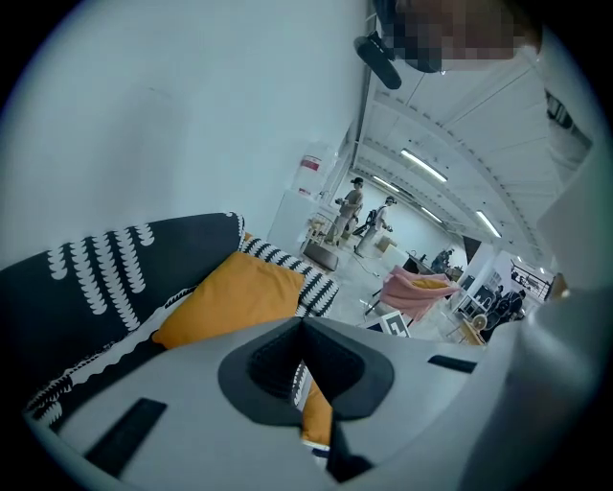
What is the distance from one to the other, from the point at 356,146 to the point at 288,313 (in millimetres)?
4634

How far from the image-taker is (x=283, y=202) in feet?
4.035

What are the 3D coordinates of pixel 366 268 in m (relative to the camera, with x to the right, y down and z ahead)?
(1.377, 0.495, 2.922)

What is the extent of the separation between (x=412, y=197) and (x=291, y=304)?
561.8 centimetres

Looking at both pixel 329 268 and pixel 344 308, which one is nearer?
pixel 329 268

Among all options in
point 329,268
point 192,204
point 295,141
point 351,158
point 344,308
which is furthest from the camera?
point 351,158

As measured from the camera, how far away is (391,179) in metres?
4.206

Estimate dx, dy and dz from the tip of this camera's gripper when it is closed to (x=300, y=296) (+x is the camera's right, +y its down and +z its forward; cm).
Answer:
(-1.6, 20.7, 60.5)

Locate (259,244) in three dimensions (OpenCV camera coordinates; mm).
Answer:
(-235, -10, 778)

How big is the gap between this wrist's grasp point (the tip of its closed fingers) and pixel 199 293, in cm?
45.7

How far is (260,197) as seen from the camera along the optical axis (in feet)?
2.935

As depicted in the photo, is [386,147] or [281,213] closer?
[281,213]

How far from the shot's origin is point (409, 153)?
2197 millimetres

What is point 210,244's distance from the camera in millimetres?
544

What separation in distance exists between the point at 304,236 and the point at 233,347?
1293 millimetres

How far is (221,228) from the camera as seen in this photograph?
60.5cm

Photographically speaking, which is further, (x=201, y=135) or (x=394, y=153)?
(x=394, y=153)

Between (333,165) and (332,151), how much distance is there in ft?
0.410

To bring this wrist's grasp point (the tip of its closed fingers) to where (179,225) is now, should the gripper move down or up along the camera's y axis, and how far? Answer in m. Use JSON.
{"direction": "up", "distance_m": 0.123}

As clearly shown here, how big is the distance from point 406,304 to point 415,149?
3261mm

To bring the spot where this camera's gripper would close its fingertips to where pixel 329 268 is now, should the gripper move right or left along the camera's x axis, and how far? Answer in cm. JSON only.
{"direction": "right", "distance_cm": 23.1}

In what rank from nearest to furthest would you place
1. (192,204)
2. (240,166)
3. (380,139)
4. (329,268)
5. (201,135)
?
(201,135) → (192,204) → (240,166) → (329,268) → (380,139)

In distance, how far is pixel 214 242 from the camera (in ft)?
1.848

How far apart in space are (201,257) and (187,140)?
0.421 metres

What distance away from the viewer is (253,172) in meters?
0.707

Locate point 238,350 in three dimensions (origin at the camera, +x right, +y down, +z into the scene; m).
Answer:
(-0.033, 0.054, 0.062)

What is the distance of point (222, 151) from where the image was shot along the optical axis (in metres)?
0.468
